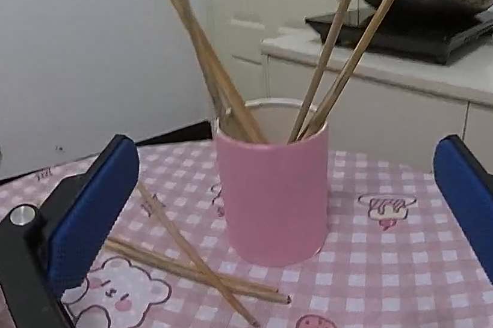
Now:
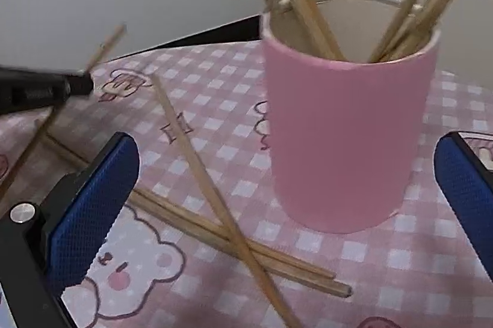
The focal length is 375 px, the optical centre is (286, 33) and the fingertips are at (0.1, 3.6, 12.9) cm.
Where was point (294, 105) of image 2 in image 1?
[239, 178]
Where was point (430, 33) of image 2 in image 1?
[322, 124]
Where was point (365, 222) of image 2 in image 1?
[297, 258]
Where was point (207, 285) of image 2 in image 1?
[189, 303]
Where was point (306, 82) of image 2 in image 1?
[245, 160]
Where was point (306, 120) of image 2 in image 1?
[248, 184]
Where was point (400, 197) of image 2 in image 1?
[322, 240]
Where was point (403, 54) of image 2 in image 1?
[305, 138]
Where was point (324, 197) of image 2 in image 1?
[265, 238]
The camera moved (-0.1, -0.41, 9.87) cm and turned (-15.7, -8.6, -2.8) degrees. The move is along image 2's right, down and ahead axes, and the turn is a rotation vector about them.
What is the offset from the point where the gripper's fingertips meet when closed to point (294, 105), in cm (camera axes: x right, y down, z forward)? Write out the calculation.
In image 1: (239, 178)
Lens distortion: too large to triangulate
Depth ≈ 14.7 cm
Right of the camera = (x − centre x) × depth ÷ focal length = (294 − 286) × 14.7 ÷ 375 = 0.3 cm
Down from the camera = (y − centre y) × depth ÷ focal length = (105 − 33) × 14.7 ÷ 375 = 2.8 cm
Offset = (right, down, depth) − fingertips = (0.3, 2.8, 14.7) − (0.1, 3.6, 12.9) = (0.2, -0.8, 1.8) cm
Between the fingers? no
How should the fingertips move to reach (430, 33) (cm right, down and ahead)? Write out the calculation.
In image 1: (322, 124)
Lens distortion: too large to triangulate
Depth ≈ 15.6 cm
Right of the camera ≈ 6.3 cm
Down from the camera ≈ 0.0 cm
Offset = (right, down, depth) − fingertips = (6.3, 0.0, 15.6) − (0.1, 3.6, 12.9) = (6.2, -3.6, 2.7) cm
Between the fingers? no
